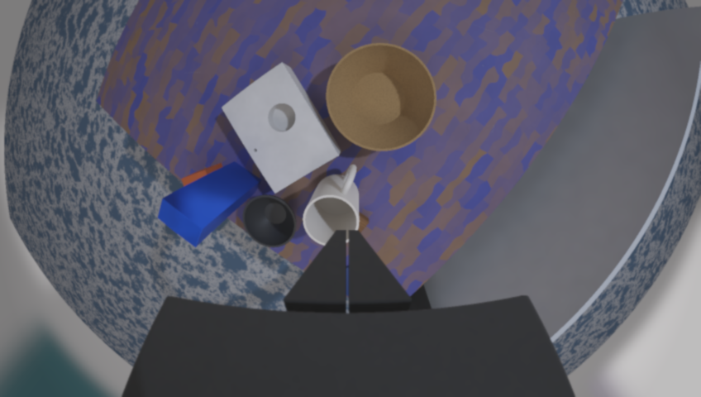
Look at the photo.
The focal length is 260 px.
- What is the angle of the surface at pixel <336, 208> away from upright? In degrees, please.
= 90
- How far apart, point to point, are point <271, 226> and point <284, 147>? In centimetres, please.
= 17
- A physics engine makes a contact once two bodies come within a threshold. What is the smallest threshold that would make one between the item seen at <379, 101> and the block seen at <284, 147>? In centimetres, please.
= 2
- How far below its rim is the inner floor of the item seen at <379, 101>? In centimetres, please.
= 6
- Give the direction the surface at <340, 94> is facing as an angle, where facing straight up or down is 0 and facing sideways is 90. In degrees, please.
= 59
